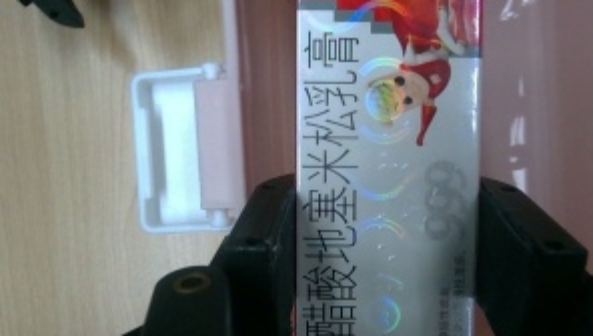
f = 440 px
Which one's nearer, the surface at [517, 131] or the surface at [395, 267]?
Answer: surface at [395, 267]
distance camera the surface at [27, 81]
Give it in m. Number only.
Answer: 0.243
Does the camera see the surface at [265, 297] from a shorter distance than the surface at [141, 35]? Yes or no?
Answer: Yes
